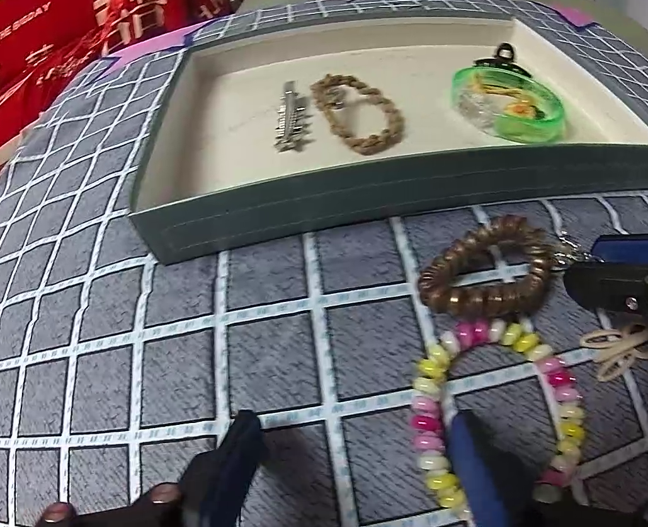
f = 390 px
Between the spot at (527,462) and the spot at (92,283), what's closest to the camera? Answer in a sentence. The spot at (527,462) is the nearer one.
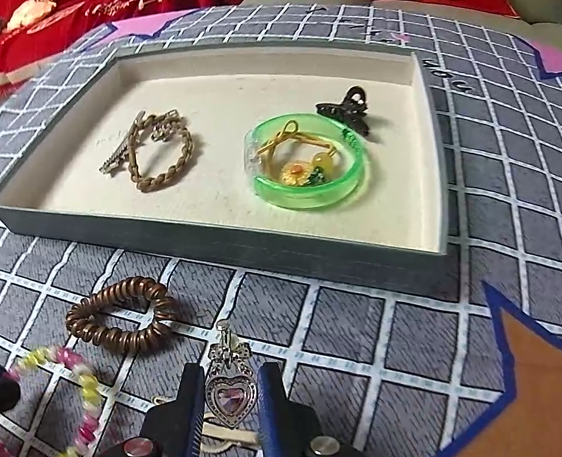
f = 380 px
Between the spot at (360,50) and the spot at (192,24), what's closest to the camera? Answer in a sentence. The spot at (360,50) is the nearer one.
